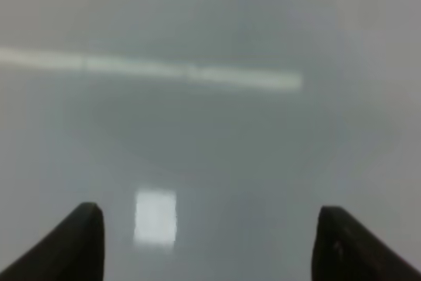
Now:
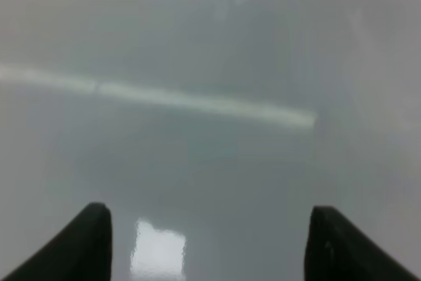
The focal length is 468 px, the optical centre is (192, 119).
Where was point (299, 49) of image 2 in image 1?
[263, 112]
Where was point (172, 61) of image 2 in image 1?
[139, 134]
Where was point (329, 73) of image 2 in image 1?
[294, 132]
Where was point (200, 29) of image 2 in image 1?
[164, 101]
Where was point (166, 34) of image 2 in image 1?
[130, 109]
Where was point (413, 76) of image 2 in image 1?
[377, 128]
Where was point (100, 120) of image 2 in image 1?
[75, 196]
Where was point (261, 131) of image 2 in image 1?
[233, 192]
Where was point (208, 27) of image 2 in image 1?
[171, 98]
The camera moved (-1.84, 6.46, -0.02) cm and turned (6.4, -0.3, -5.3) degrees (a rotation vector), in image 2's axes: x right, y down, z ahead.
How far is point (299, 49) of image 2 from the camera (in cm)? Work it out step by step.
In image 1: (263, 112)
Lens distortion: small
With the camera's turn undone = (263, 112) rotated by (-6.4, 0.3, 5.3) degrees = (264, 171)
Parallax in y = 171 - 49 = 122 px
Pixels from centre = 171 - 119 = 52 px
Depth = (focal length * move down - pixels from centre * move ahead) / parallax = (468 * 6.46 - 52 * (-0.02)) / 122 = (3023.28 - (-1.04)) / 122 = 3024.32 / 122 = 24.8 cm
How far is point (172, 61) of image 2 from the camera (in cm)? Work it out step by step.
In image 1: (139, 134)
Lens distortion: small
With the camera's turn undone = (139, 134) rotated by (-6.4, 0.3, 5.3) degrees = (137, 182)
Parallax in y = 182 - 61 = 121 px
Pixels from centre = 182 - 119 = 63 px
Depth = (focal length * move down - pixels from centre * move ahead) / parallax = (468 * 6.46 - 63 * (-0.02)) / 121 = (3023.28 - (-1.26)) / 121 = 3024.54 / 121 = 25.0 cm
